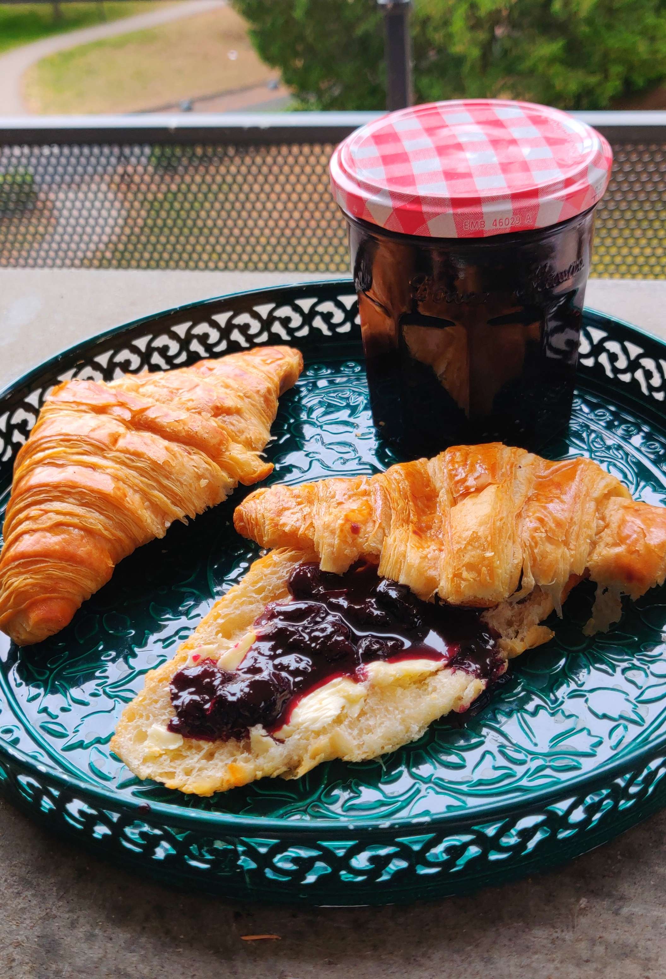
real length of the red and white gingham jar lid? [centimeters] A rough figure will do. Answer in JSON. -> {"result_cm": 8}
Would a 3.9 cm slot accommodate the glass jam jar near column 469, row 266 widthwise? Answer in JSON. -> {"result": false}
open gripper how much for the croissant near column 318, row 713? [centimeters] A rough figure will do. Answer in JSON. -> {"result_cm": 6}
In the real world, how long is the glass jam jar near column 469, row 266? [centimeters] A rough figure will do. Answer in JSON. -> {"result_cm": 10}
